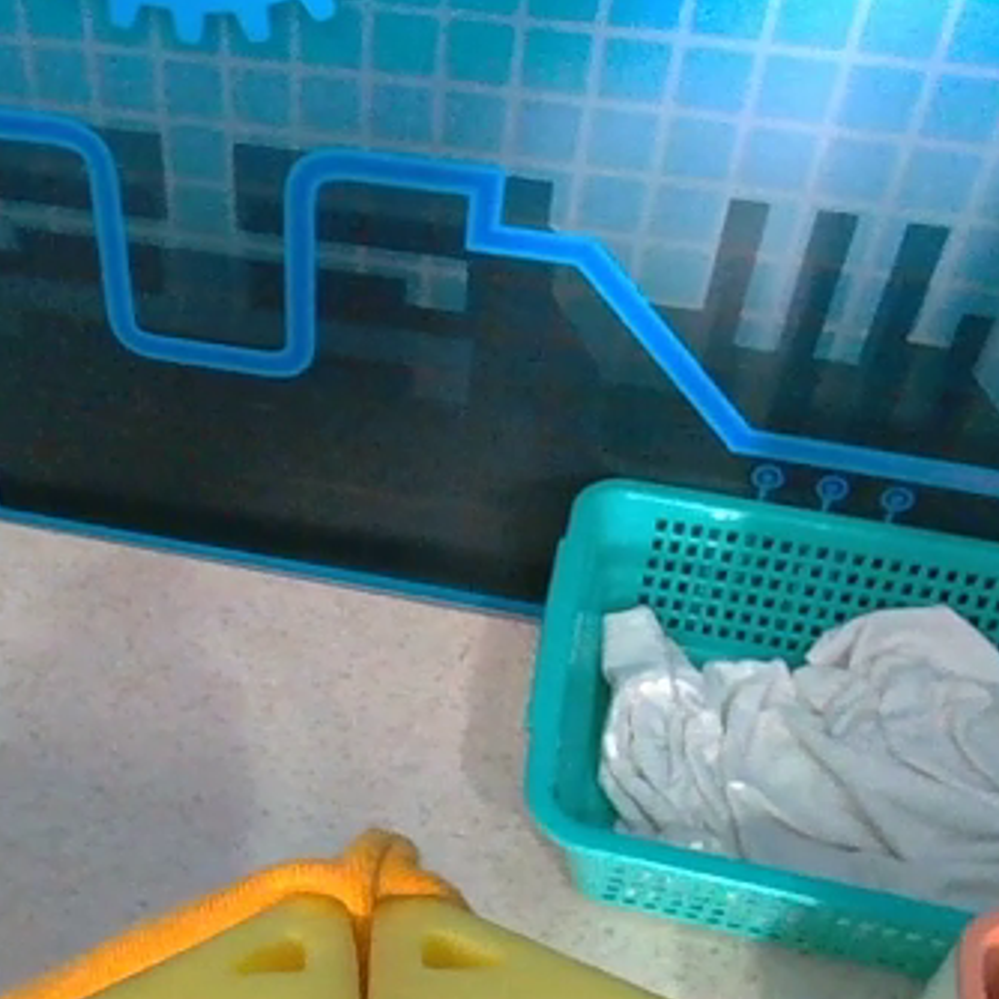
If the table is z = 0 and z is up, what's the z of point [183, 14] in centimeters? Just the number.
35.6
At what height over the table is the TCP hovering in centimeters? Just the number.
48.1
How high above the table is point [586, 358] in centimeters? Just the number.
18.8
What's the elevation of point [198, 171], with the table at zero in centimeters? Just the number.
27.1
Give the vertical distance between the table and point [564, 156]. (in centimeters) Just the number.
30.6
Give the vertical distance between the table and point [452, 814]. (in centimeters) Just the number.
0.0
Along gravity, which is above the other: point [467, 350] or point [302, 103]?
point [302, 103]
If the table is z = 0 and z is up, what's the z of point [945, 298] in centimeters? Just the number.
25.7
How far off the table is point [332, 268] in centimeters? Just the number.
22.2
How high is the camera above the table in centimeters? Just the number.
57.0
